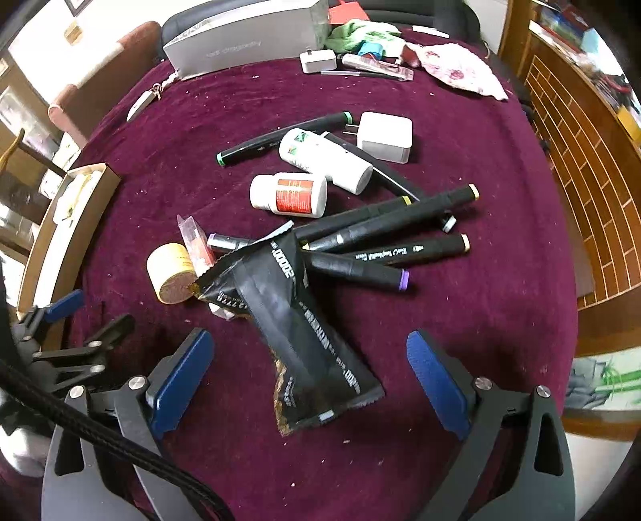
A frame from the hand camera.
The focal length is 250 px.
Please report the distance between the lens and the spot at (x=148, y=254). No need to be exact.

22 cm

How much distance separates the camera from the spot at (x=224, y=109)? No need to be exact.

28 cm

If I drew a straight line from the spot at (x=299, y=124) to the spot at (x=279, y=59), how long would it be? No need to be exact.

22 cm

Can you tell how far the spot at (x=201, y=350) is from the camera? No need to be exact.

10 cm

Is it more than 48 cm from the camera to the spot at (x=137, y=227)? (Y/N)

N

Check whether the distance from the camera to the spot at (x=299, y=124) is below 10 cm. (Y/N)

N

